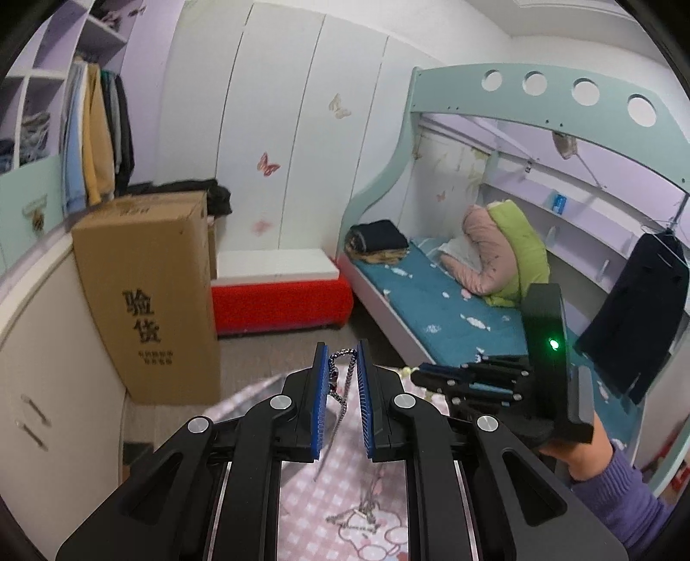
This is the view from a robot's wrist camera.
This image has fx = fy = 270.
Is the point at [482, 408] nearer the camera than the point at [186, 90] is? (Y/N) Y
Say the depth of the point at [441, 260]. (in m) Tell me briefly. In this image, the depth of the point at [441, 260] is roughly 1.63 m.
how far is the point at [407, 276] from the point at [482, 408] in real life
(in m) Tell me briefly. From the point at [482, 408] to the point at [407, 276] it is 1.31 m.
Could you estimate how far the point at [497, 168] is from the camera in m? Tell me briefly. The point at [497, 168] appears at a camera distance of 1.74 m.
